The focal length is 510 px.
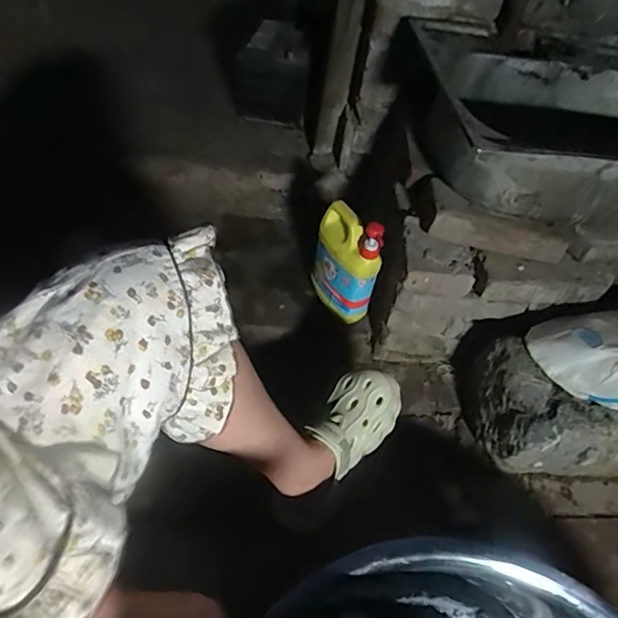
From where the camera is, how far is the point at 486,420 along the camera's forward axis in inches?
32.89

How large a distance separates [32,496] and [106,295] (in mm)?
152

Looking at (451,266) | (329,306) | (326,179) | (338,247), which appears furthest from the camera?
(326,179)

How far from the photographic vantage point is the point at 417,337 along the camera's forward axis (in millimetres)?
951

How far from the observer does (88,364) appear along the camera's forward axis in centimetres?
39.4

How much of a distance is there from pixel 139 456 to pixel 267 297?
2.157 ft

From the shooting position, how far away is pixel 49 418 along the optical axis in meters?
0.387

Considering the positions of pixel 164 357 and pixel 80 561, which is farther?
pixel 164 357

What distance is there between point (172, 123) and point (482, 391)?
37.75 inches

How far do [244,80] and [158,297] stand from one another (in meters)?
0.983

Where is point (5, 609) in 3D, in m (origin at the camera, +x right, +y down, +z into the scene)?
(-0.194, 0.192, 0.327)

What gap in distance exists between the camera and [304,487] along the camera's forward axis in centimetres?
69.3

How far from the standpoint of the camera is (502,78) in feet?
2.926

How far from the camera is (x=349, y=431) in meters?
0.732

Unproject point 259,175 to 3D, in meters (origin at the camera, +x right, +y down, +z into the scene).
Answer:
(-0.117, -0.317, 1.200)

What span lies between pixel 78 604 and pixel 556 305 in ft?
2.623

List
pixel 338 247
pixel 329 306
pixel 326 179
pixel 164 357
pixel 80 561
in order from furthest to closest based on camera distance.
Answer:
pixel 326 179 > pixel 329 306 > pixel 338 247 > pixel 164 357 > pixel 80 561

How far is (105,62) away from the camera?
1452mm

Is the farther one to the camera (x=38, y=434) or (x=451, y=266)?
(x=451, y=266)

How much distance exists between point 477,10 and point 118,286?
84.7 cm

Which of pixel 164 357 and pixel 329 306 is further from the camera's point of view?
pixel 329 306

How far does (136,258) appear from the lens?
42.5 centimetres

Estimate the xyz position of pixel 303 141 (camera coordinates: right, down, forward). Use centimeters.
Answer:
(-1.5, -42.8, 129.1)
